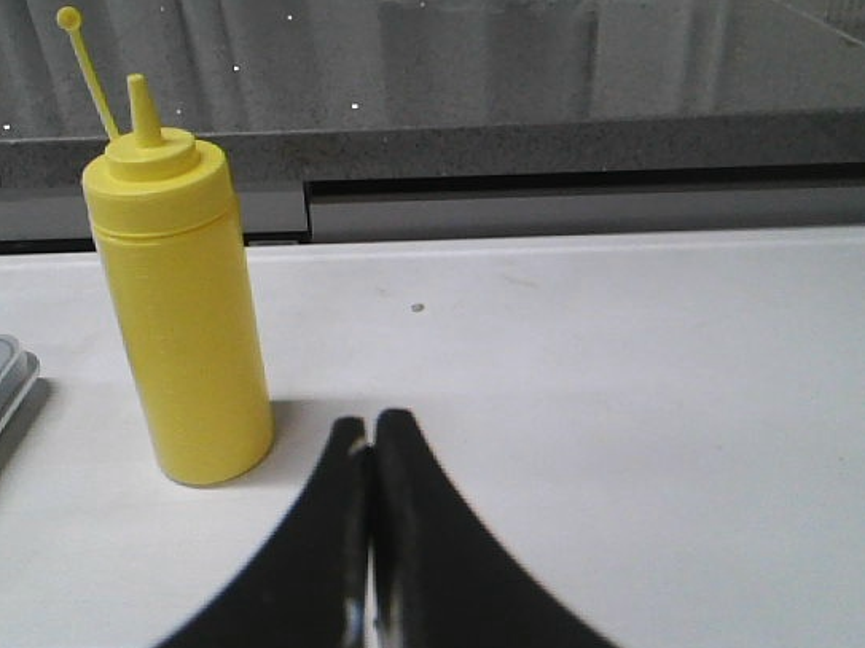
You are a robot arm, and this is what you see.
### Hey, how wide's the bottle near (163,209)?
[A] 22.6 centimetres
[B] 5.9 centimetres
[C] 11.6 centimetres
[B] 5.9 centimetres

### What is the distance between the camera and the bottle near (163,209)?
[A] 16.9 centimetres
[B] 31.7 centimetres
[B] 31.7 centimetres

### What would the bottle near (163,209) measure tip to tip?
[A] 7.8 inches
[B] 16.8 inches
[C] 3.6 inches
[A] 7.8 inches

